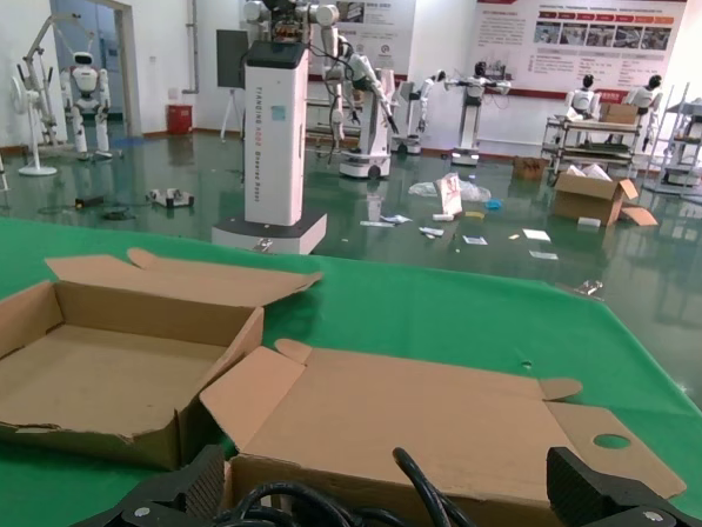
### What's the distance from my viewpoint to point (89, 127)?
~572.3 centimeters.

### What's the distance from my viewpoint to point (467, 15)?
~636.9 centimeters.

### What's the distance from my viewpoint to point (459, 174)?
~601.9 centimeters.

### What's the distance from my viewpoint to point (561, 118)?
~606.2 centimeters.

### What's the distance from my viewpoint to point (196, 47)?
~686.7 centimeters.

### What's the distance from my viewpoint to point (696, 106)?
~522.3 centimeters.

